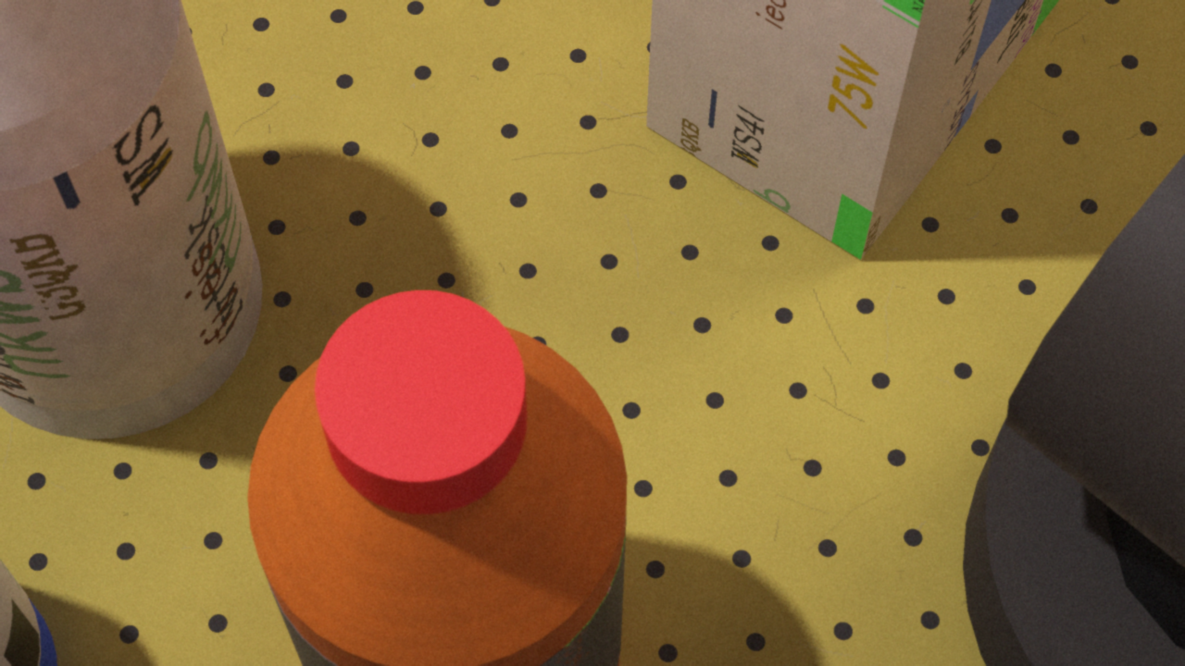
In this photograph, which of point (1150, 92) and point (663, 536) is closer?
point (663, 536)

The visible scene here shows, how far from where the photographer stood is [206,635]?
42.9cm

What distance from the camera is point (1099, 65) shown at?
0.486 meters

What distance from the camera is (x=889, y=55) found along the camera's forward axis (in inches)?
15.59

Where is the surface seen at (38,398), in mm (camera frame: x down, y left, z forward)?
(13, 110, 430)

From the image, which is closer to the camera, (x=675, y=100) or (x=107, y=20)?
(x=107, y=20)

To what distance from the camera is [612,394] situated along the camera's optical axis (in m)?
0.451

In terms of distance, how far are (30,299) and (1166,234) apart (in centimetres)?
19.8

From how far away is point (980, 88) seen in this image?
1.544ft

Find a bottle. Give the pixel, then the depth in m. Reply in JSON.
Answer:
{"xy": [442, 497], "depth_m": 0.308}

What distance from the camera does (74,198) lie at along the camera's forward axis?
0.363 metres

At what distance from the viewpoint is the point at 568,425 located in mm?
335

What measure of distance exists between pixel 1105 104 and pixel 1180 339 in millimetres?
170

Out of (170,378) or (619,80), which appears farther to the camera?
(619,80)

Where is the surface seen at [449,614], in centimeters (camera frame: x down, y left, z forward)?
(4.3, 2.2, 32.6)

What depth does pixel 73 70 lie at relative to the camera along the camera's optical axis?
339 millimetres

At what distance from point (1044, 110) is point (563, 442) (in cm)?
19.5

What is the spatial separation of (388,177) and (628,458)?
85 millimetres
